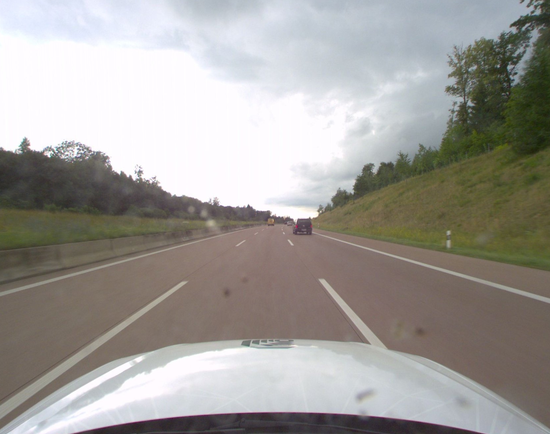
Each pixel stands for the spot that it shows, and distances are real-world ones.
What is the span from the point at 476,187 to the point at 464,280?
27.1 meters

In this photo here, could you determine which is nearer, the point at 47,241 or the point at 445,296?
the point at 445,296

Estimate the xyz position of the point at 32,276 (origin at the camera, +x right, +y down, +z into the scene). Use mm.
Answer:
(-6885, 1677, 8831)

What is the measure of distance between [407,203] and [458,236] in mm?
24419

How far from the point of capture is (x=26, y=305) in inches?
228

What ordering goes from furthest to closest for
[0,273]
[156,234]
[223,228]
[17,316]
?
1. [223,228]
2. [156,234]
3. [0,273]
4. [17,316]

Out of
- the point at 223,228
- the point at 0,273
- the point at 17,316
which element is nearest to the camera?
the point at 17,316

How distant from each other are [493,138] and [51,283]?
61.6 m

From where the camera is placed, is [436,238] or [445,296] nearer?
[445,296]

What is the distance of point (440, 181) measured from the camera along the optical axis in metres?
45.3

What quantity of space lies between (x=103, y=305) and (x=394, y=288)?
589 centimetres

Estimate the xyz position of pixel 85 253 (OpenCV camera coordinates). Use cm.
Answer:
(-713, 137, 1180)

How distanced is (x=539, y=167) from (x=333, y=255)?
74.8ft

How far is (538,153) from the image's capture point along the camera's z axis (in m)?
30.2

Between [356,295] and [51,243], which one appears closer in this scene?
[356,295]

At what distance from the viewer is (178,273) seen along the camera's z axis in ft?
30.4

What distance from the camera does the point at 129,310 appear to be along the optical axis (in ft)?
17.4

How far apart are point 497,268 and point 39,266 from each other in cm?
1377

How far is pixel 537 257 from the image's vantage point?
10963 millimetres

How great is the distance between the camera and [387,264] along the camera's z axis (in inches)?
434

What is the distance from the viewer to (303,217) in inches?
1352

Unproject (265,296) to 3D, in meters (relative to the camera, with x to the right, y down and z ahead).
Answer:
(-0.20, 1.56, 6.35)

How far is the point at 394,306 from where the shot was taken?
5653mm
